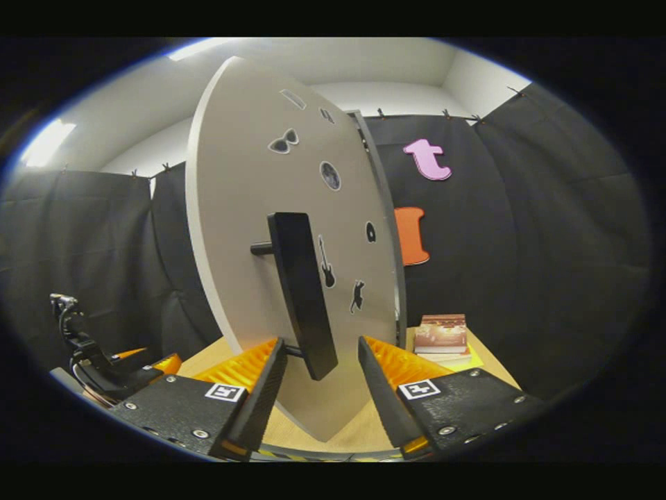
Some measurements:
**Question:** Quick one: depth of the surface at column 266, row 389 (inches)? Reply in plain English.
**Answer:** The surface at column 266, row 389 has a depth from the camera of 3.0 in.

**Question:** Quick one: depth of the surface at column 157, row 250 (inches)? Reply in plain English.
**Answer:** The surface at column 157, row 250 has a depth from the camera of 23.4 in.

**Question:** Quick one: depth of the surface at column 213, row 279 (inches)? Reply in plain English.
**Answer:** The surface at column 213, row 279 has a depth from the camera of 3.9 in.

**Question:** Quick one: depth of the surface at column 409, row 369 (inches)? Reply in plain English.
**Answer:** The surface at column 409, row 369 has a depth from the camera of 3.5 in.

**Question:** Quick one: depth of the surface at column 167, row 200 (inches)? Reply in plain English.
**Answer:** The surface at column 167, row 200 has a depth from the camera of 23.1 in.

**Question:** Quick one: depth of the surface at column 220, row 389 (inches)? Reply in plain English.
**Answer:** The surface at column 220, row 389 has a depth from the camera of 2.3 in.

